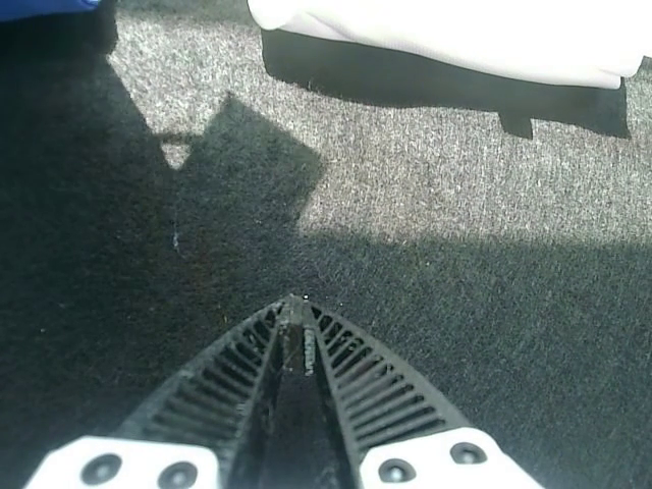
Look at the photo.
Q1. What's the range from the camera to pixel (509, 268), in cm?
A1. 17.4 centimeters

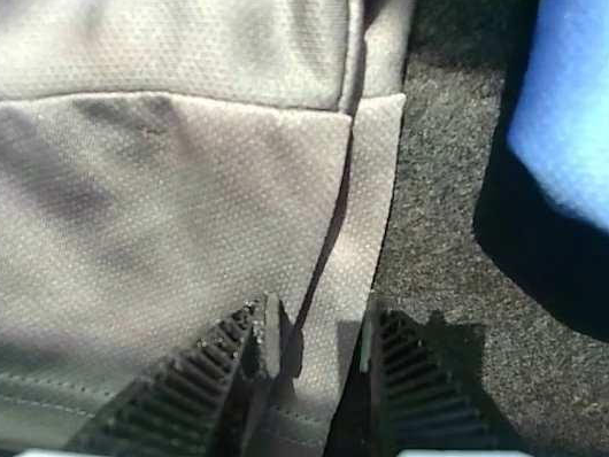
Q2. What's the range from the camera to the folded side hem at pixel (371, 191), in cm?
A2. 12.8 centimeters

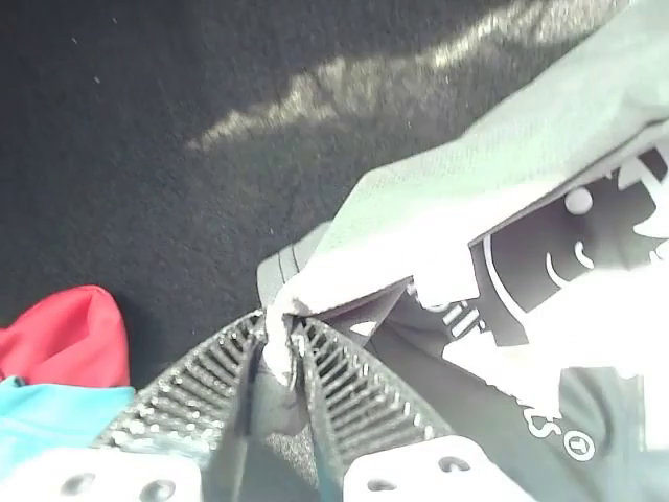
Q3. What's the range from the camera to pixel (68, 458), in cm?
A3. 7.3 centimeters

